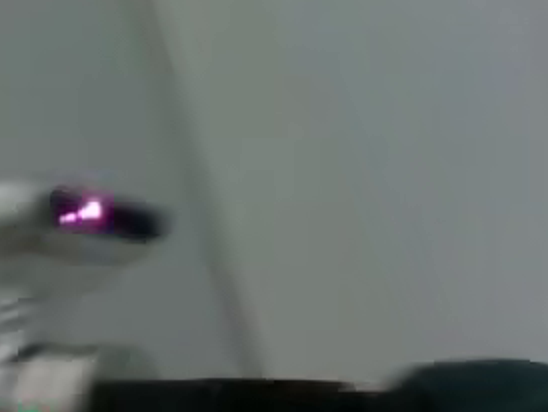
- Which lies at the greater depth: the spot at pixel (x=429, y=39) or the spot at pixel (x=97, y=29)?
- The spot at pixel (x=97, y=29)
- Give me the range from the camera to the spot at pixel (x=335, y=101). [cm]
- 101.7 cm
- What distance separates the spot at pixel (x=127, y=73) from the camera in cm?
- 145.0 cm
